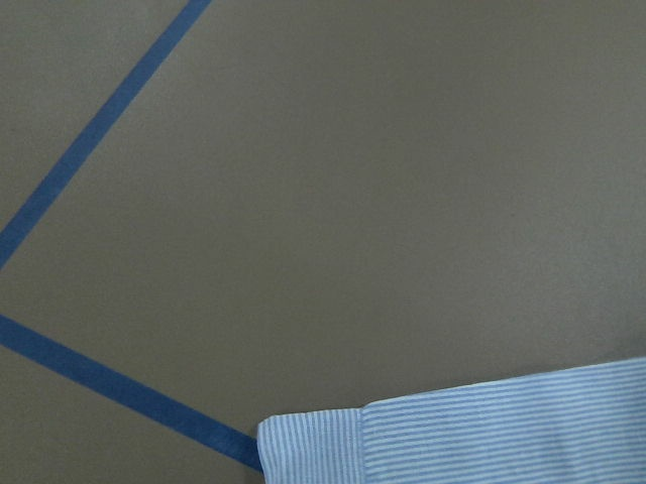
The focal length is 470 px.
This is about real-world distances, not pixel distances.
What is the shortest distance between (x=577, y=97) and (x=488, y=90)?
5.9 cm

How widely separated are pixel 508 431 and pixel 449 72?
0.196 metres

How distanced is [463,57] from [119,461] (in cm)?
27.3

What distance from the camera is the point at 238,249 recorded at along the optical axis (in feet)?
0.707

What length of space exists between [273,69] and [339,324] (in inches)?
5.62

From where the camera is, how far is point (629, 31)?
314 millimetres

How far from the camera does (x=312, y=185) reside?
0.766ft

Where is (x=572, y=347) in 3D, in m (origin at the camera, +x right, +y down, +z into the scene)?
(0.119, 0.049, 0.225)

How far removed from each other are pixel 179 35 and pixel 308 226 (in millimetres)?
129

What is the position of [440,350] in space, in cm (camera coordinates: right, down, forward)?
(5.3, 4.8, 21.4)

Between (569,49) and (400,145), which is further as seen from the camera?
(569,49)

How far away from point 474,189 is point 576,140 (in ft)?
0.254

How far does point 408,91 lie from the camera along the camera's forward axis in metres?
0.265

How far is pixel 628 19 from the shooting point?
1.044 feet

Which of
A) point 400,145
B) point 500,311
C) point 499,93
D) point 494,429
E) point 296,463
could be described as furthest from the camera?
point 499,93

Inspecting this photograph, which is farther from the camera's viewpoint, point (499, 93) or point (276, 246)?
point (499, 93)

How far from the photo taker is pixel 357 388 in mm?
202

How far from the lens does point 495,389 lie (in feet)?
0.678

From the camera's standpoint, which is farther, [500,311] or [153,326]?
[500,311]

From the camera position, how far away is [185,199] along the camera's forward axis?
22.0 centimetres

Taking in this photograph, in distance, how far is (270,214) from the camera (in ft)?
0.736

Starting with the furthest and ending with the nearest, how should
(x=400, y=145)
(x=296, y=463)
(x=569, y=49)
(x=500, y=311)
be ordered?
(x=569, y=49)
(x=400, y=145)
(x=500, y=311)
(x=296, y=463)

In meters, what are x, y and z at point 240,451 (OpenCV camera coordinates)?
(-0.033, 0.082, 0.185)
